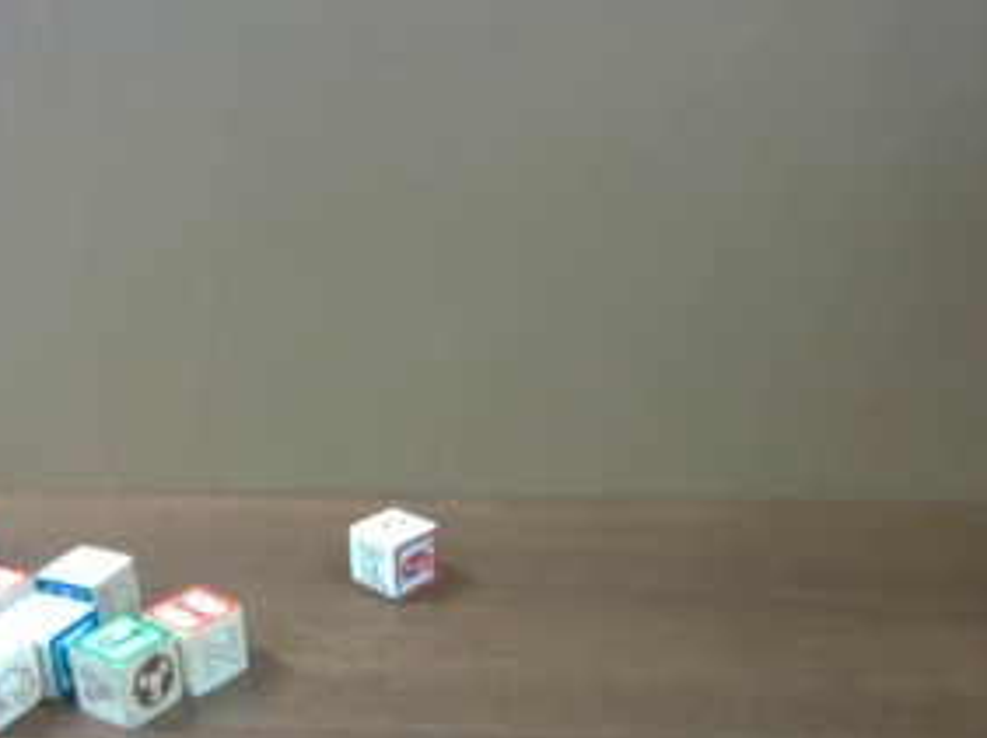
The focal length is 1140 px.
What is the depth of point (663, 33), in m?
0.541
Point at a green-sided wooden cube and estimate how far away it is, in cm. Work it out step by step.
Location: (124, 652)
Endpoints: (118, 621), (137, 725)
Apparent size = √((137 − 118)² + (725 − 621)²) = 106 px
Physical size ≈ 4.0 cm
Depth = focal length × physical size ÷ apparent size = 1140 × 4.0 ÷ 106 = 43.0 cm
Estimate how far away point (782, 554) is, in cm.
57.2
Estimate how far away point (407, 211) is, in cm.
57.7
